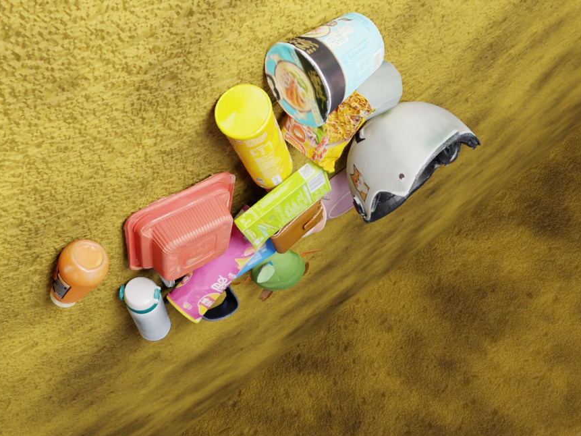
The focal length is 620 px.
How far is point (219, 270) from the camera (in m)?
1.024
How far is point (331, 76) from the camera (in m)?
0.709
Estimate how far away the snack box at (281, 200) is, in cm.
95.5
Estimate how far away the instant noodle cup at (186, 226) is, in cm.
95.2
